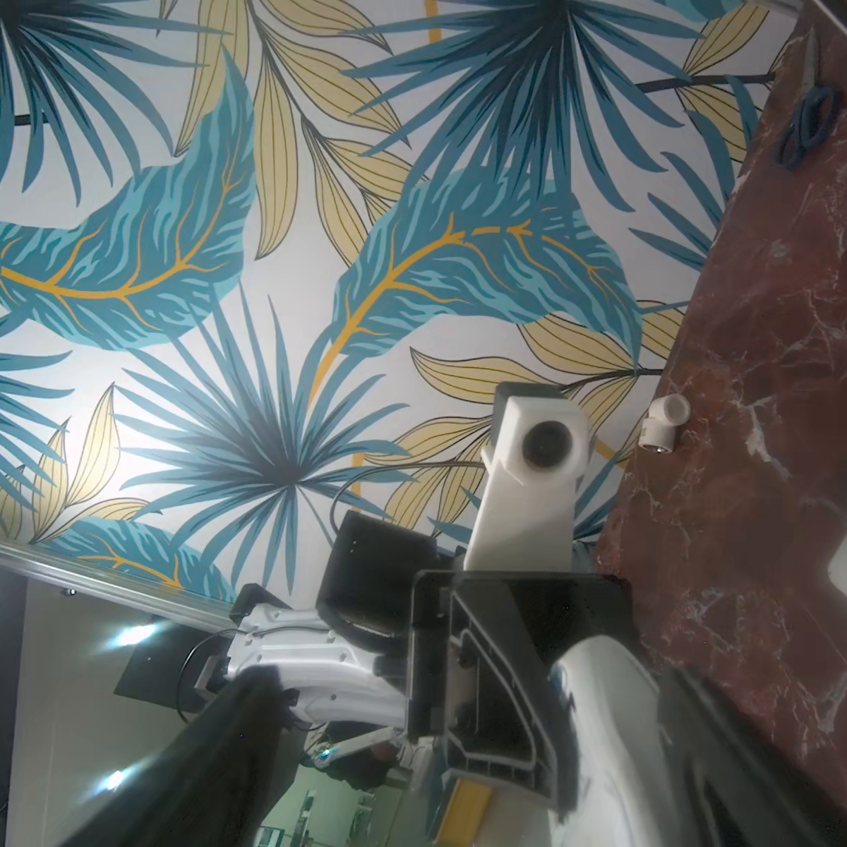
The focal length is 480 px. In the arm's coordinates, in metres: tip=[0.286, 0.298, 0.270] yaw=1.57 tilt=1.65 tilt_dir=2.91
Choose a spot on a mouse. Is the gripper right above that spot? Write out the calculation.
Mouse: at (608, 733)
Spot straight below the gripper: right of the image
Error right in the image ≈ -0.009 m
Error up in the image ≈ 0.011 m
Image right, in the arm's axes = (cos(yaw), sin(yaw)) = (cos(1.57), sin(1.57)) = (0.001, 1.000)
Image up, in the arm's axes = (-sin(yaw), cos(yaw)) = (-1.000, 0.001)
Move = error right × image right + error up × image up = -0.009 × (0.001, 1.000) + 0.011 × (-1.000, 0.001) = (-0.011, -0.009) m
Target = tip + move = (0.286, 0.298) + (-0.011, -0.009) = (0.275, 0.289) m
Distance to move = √((-0.011)² + (-0.009)²) = 0.014 m
Lined up (within 0.02 m)? 0.014 < 0.02, so yes
